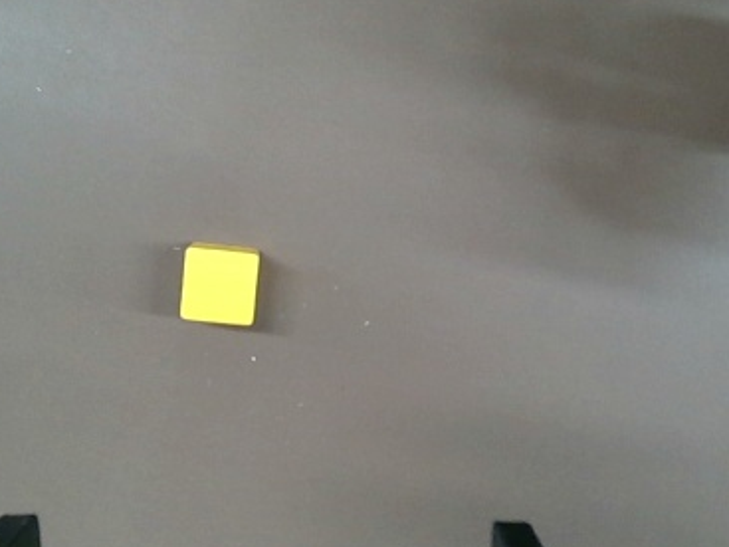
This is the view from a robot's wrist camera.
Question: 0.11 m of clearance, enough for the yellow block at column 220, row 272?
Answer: Yes.

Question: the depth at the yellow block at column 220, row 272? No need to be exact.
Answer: Approximately 52 cm.

